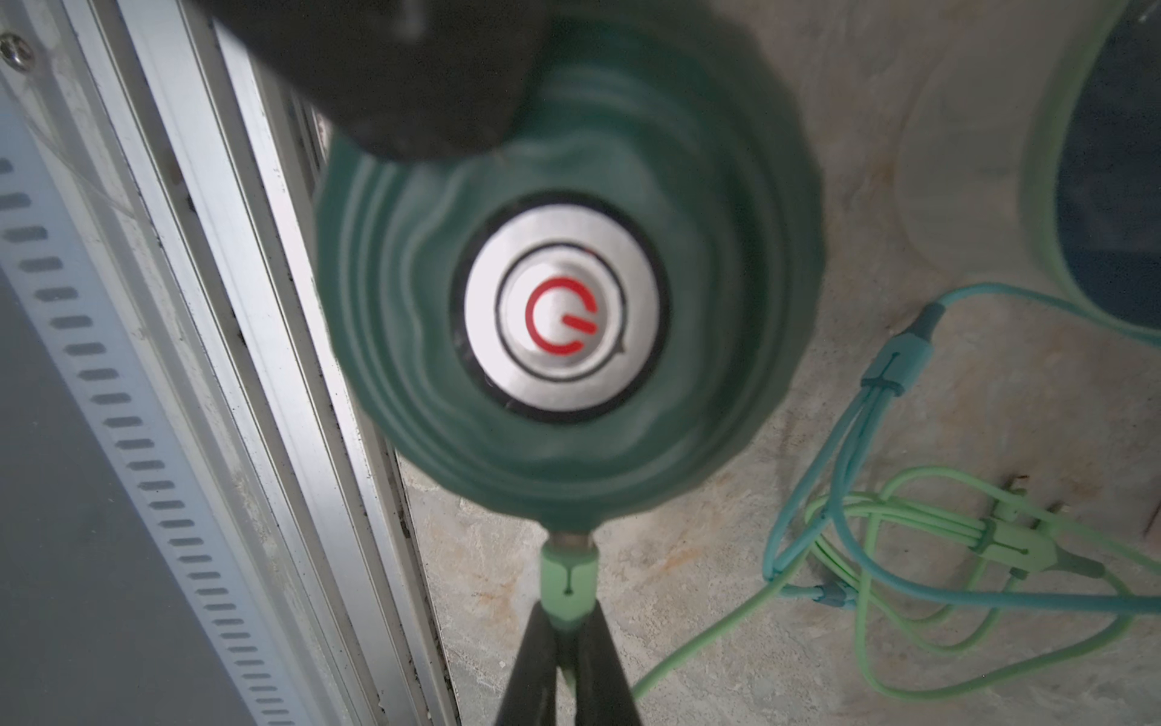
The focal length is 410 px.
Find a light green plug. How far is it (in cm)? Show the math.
Position in the image: (567, 575)
Opposite edges: (566, 630), (569, 547)
Size in the image = √((569 - 566)² + (630 - 547)²) = 83 px
True size ≈ 1.7 cm
Distance = focal length · true size / size in the image = 410 · 1.7 / 83 = 8.4 cm
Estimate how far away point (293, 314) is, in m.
0.175
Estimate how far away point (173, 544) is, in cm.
21.7
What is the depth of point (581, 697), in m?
0.068
